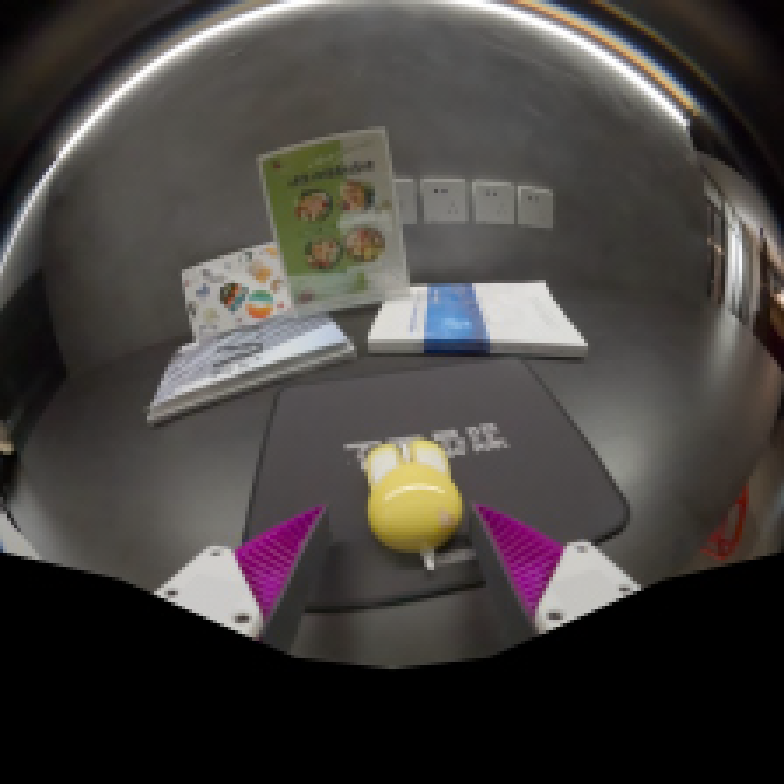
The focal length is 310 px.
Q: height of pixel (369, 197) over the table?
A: 0.205 meters
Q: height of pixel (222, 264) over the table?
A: 0.134 meters
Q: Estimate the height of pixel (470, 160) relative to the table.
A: 0.281 meters
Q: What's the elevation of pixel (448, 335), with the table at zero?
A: 0.025 meters
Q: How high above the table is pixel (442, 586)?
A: 0.000 meters
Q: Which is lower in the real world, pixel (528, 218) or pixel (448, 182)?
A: Pixel (528, 218)
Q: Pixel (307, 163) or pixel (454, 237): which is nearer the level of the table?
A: Pixel (454, 237)
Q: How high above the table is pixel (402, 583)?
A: 0.000 meters
